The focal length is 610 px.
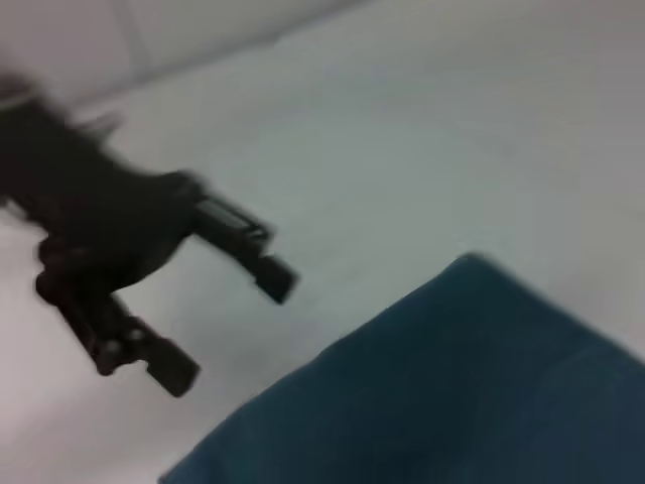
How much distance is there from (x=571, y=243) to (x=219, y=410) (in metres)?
0.267

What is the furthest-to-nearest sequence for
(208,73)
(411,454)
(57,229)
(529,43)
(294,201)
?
1. (208,73)
2. (529,43)
3. (294,201)
4. (411,454)
5. (57,229)

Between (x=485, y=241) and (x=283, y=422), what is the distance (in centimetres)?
20.3

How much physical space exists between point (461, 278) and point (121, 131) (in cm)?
47.5

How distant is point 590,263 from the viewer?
416 mm

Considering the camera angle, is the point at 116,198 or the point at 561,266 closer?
the point at 116,198

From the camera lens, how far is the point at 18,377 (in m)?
0.414

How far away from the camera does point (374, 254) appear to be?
460mm

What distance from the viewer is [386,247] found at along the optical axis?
464 mm

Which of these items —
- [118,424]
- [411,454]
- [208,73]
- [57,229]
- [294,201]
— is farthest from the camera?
[208,73]

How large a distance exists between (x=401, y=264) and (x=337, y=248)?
56mm

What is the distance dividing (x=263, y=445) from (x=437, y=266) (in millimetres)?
179

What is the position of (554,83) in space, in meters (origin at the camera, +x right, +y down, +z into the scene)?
(0.234, -0.166, 0.638)

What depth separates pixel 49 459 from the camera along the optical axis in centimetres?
35.6

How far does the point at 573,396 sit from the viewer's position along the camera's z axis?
33.6 cm

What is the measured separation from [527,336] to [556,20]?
1.796ft

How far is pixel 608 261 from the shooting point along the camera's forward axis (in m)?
0.415

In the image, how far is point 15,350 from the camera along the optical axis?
0.439 m

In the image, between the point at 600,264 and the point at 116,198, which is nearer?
the point at 116,198

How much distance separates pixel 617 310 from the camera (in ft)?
1.248

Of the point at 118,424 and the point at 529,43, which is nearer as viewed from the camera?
the point at 118,424

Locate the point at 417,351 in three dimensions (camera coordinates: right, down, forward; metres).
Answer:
(0.055, 0.066, 0.376)

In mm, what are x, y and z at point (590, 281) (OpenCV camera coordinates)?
(171, 25, 403)
